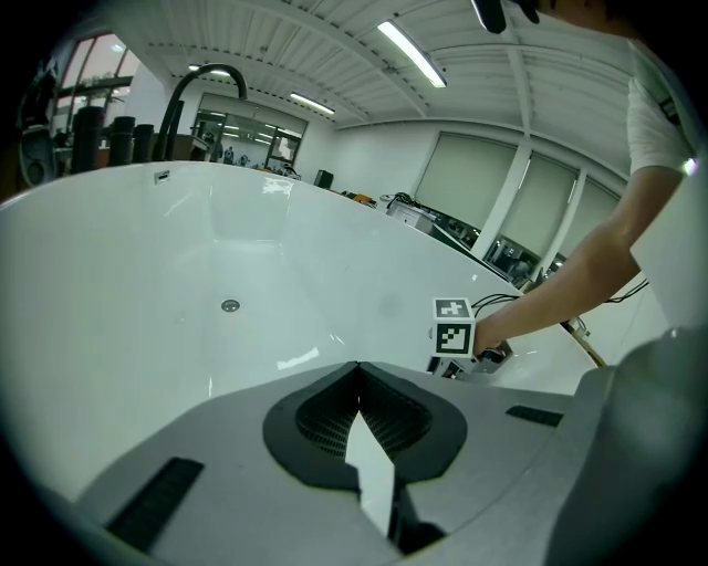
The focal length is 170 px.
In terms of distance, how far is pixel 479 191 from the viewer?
2.192 meters

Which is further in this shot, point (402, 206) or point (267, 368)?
point (402, 206)

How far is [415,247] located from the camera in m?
0.445

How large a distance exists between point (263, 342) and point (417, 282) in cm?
49.5

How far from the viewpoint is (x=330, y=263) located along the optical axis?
0.689 meters

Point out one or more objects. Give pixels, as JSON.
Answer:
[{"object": "black faucet", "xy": [184, 84]}]

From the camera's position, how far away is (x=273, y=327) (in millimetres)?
532

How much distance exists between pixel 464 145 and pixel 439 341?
12.196 ft

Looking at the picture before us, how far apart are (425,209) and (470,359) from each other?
329.6 cm

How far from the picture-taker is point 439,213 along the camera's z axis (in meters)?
2.757

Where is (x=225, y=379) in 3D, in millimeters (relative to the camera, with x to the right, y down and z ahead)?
(-332, 245, 323)

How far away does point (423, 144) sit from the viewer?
104.58 inches

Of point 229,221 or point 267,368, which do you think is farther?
point 229,221

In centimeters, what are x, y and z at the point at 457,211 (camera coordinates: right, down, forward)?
(174.2, -123.7, 251.3)

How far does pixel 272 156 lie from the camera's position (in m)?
4.032

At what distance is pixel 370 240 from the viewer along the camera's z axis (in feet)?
1.827

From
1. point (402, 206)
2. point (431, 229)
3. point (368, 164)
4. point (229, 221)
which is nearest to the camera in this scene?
point (229, 221)

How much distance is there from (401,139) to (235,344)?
4.422 metres
